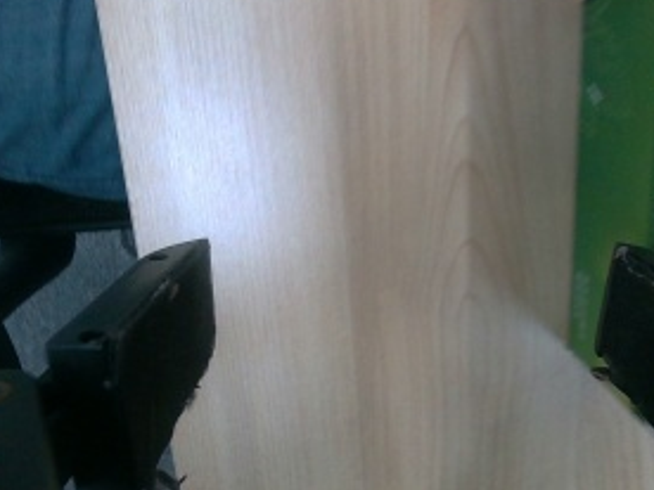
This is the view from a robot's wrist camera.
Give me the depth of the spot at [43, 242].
about 16.5 inches

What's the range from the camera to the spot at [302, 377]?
about 8.2 inches

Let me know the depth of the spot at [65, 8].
about 8.8 inches

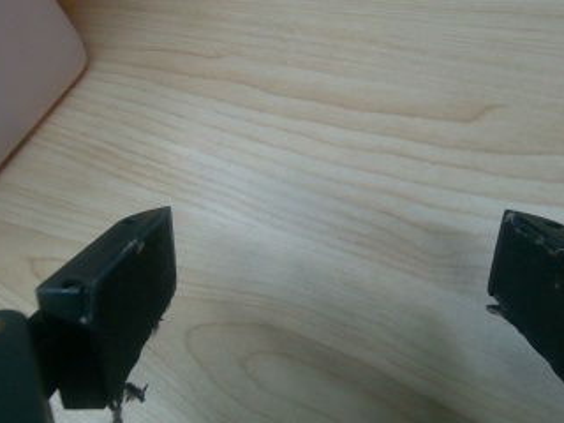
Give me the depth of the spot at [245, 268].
about 5.3 inches

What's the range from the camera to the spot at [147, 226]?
about 3.3 inches

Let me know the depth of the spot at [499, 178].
about 5.4 inches

